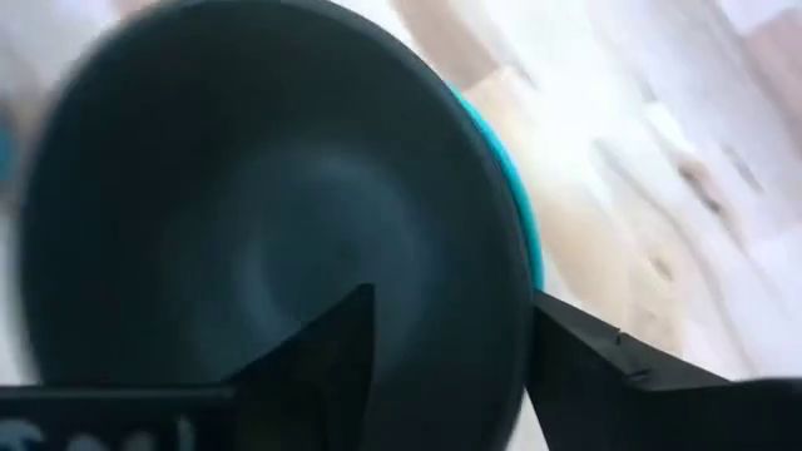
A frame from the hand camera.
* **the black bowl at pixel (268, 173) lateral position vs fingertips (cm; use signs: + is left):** +6
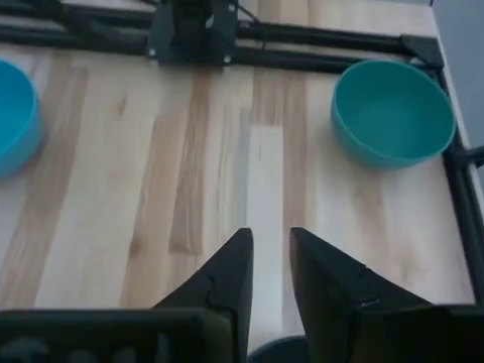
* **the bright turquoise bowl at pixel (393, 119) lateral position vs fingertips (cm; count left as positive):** -20
